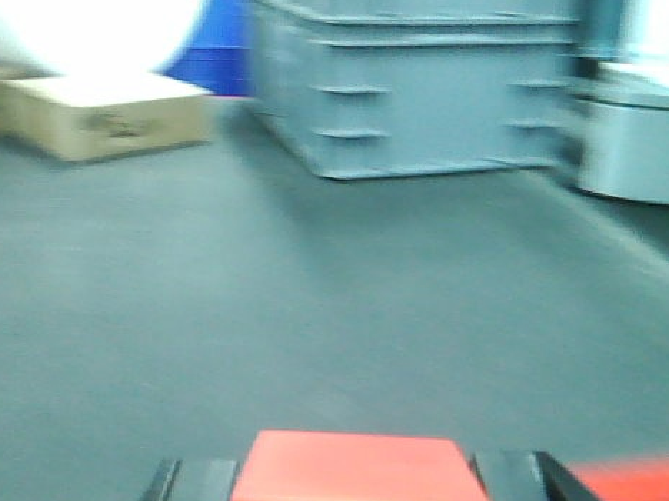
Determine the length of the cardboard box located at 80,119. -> 0.335 m
